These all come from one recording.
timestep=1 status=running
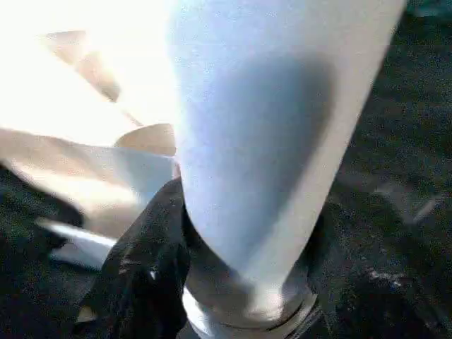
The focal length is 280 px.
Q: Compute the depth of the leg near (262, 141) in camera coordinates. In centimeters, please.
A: Looks like 6 cm.
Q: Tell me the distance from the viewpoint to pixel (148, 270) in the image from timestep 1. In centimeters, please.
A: I'd estimate 6 cm.
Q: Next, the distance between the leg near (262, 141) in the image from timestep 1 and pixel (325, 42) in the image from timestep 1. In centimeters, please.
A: Best guess: 2 cm.
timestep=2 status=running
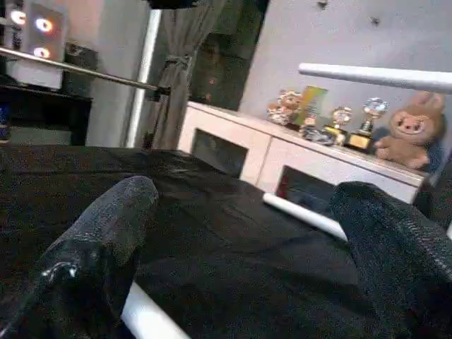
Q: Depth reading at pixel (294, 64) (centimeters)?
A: I'd estimate 97 cm.
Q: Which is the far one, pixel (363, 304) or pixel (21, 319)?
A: My answer is pixel (363, 304).
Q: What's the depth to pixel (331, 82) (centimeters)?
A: 86 cm, roughly.
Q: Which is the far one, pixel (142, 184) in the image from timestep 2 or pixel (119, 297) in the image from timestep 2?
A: Pixel (142, 184) in the image from timestep 2 is deeper.
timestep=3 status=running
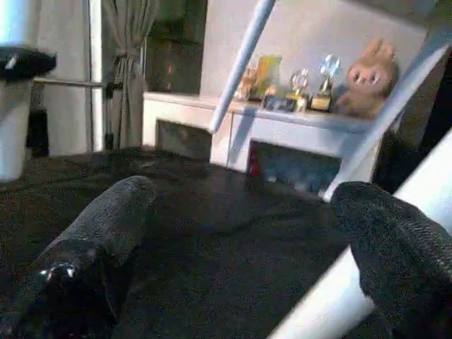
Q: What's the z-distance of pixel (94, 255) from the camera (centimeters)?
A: The camera is 6 cm from pixel (94, 255).
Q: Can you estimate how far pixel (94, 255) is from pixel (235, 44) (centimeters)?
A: roughly 103 cm
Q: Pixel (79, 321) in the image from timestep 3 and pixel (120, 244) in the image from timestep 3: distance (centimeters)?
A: Roughly 2 cm in a straight line.
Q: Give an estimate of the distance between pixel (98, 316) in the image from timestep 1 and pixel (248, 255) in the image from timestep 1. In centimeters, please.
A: Estimated: 4 cm.
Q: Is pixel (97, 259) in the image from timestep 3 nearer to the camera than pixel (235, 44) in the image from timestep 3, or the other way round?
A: Pixel (97, 259) in the image from timestep 3 is nearer the lens.
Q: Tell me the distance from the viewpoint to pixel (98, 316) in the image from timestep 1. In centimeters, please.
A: Roughly 5 cm from the viewpoint.
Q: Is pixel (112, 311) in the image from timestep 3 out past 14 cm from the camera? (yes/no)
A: No
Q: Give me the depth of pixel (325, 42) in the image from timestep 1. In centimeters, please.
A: Looks like 4 cm.
